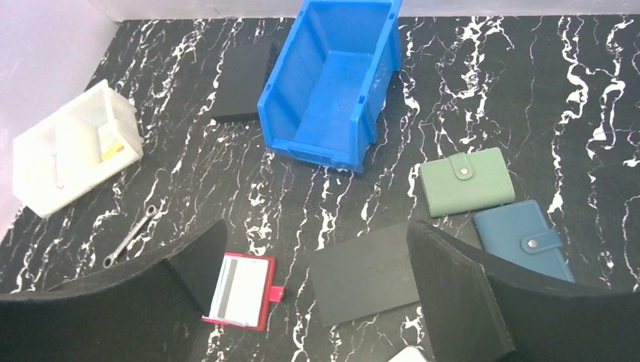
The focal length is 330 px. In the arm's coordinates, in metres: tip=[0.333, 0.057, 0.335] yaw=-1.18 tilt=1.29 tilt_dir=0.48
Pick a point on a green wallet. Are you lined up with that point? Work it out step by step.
Green wallet: pixel (467, 185)
Spot straight below the gripper: (389, 287)
Gap right in the image ≈ 0.113 m
Gap up in the image ≈ 0.124 m
Image right, in the arm's axes = (cos(yaw), sin(yaw)) = (cos(-1.18), sin(-1.18)) = (0.381, -0.925)
Image up, in the arm's axes = (-sin(yaw), cos(yaw)) = (0.925, 0.381)
Move = gap right * image right + gap up * image up = 0.113 * (0.381, -0.925) + 0.124 * (0.925, 0.381) = (0.158, -0.057) m
Target = tip + move = (0.333, 0.057) + (0.158, -0.057) = (0.491, 0.000) m
Length of the move = sqrt(0.158^2 + (-0.057)^2) = 0.168 m
Lined up (within 0.02 m)? 0.168 >= 0.02, so no
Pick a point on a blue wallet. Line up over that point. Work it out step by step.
Blue wallet: pixel (518, 237)
Spot straight below the gripper: (389, 287)
Gap right in the image ≈ 0.158 m
Gap up in the image ≈ 0.051 m
Image right, in the arm's axes = (cos(yaw), sin(yaw)) = (cos(-1.18), sin(-1.18)) = (0.381, -0.925)
Image up, in the arm's axes = (-sin(yaw), cos(yaw)) = (0.925, 0.381)
Move = gap right * image right + gap up * image up = 0.158 * (0.381, -0.925) + 0.051 * (0.925, 0.381) = (0.107, -0.127) m
Target = tip + move = (0.333, 0.057) + (0.107, -0.127) = (0.440, -0.070) m
Length of the move = sqrt(0.107^2 + (-0.127)^2) = 0.166 m
Lined up already (within 0.02 m)? 0.166 >= 0.02, so no
